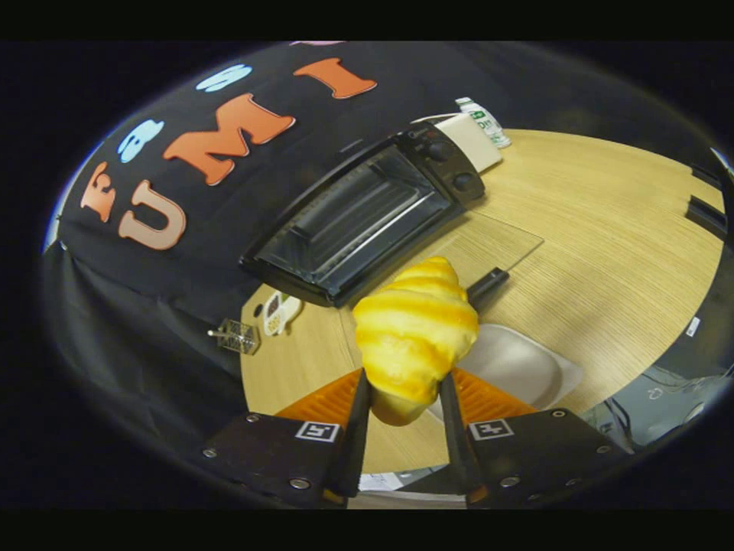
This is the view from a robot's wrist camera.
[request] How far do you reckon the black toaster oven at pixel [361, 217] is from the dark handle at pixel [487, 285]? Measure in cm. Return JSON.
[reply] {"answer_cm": 32.1}
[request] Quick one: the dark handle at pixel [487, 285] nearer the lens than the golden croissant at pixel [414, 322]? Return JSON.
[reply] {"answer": false}
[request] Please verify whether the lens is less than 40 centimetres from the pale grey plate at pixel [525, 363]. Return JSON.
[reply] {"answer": true}
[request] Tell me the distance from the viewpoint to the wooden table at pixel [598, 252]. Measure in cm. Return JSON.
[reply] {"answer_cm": 18.2}
